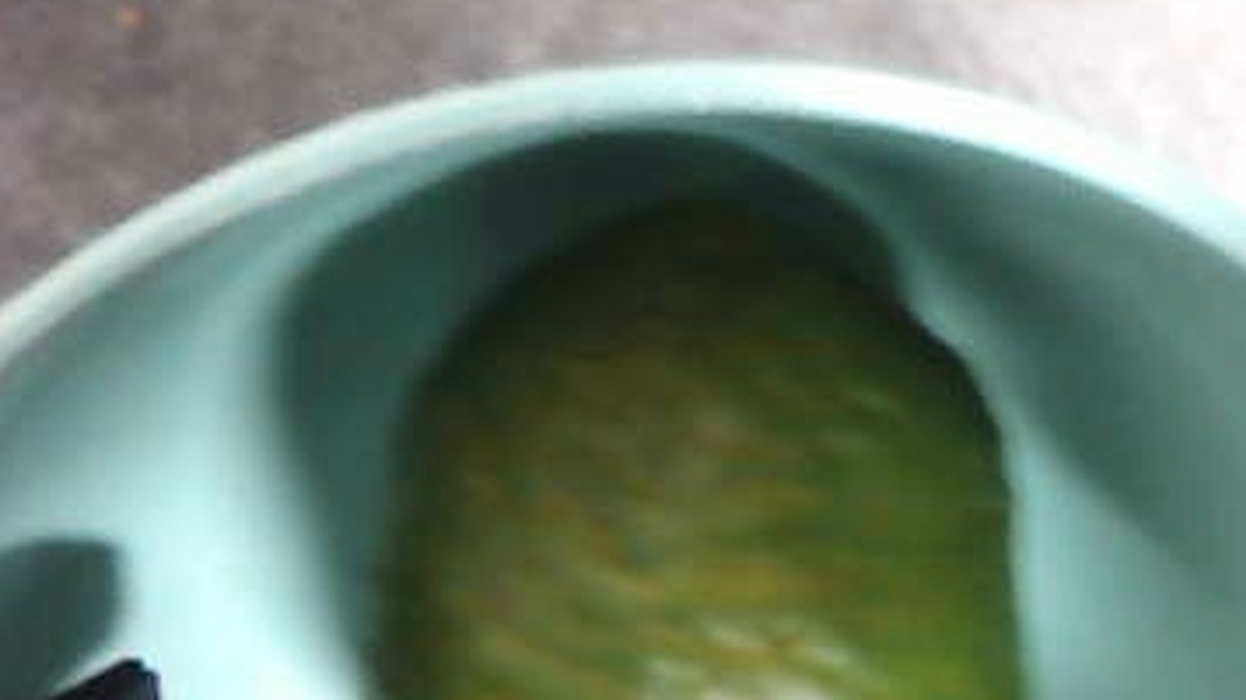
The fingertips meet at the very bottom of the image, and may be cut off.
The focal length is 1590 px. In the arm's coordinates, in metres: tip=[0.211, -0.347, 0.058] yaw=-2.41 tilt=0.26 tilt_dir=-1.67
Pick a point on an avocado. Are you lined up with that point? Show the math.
Avocado: pixel (705, 659)
Going straight down, the gripper lands at: (760, 695)
Error right in the image ≈ -0.005 m
Error up in the image ≈ 0.008 m
Image right, in the arm's axes = (cos(yaw), sin(yaw)) = (cos(-2.41), sin(-2.41)) = (-0.744, -0.668)
Image up, in the arm's axes = (-sin(yaw), cos(yaw)) = (0.668, -0.744)
Move = error right * image right + error up * image up = -0.005 * (-0.744, -0.668) + 0.008 * (0.668, -0.744) = (0.009, -0.003) m
Target = tip + move = (0.211, -0.347) + (0.009, -0.003) = (0.220, -0.350) m
Distance to move = sqrt(0.009^2 + (-0.003)^2) = 0.009 m
Lined up (within 0.02 m)? 0.009 < 0.02, so yes
